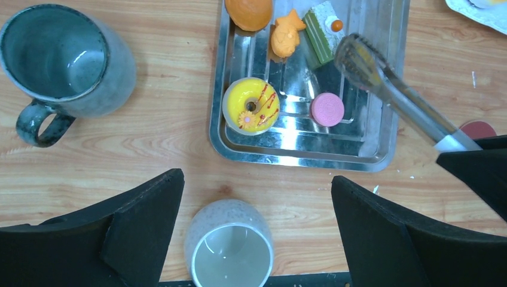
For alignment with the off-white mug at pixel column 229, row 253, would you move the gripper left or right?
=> left
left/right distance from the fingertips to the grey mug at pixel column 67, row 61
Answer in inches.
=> left: 8.3 inches
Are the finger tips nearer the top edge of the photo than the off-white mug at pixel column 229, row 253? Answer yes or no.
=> yes
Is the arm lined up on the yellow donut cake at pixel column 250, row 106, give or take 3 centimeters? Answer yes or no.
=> no
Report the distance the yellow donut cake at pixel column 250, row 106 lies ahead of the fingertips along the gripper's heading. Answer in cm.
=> 15.0 centimeters
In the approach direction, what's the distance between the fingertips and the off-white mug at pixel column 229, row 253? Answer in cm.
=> 2.0 centimeters
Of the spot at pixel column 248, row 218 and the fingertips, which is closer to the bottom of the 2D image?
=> the spot at pixel column 248, row 218
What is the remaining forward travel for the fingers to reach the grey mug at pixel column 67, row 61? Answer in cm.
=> 16.5 centimeters
